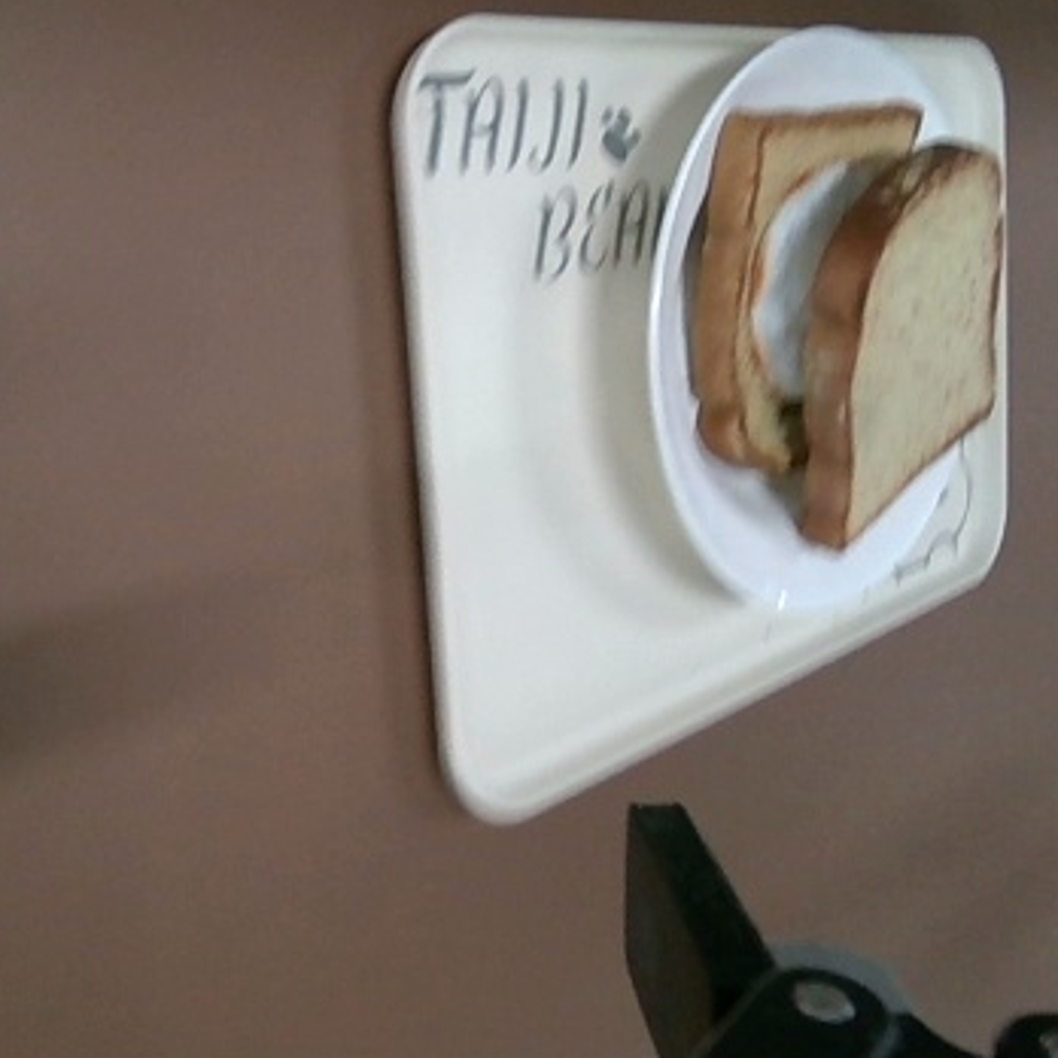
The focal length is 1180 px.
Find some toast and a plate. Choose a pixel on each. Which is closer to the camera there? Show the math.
Toast: at (910, 266), depth ~ 42.6 cm
Plate: at (734, 509), depth ~ 47.9 cm
Compare the depths: 42.6 < 47.9
Answer: toast
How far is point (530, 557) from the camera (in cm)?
41.3
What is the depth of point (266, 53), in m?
0.334
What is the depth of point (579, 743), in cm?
43.3
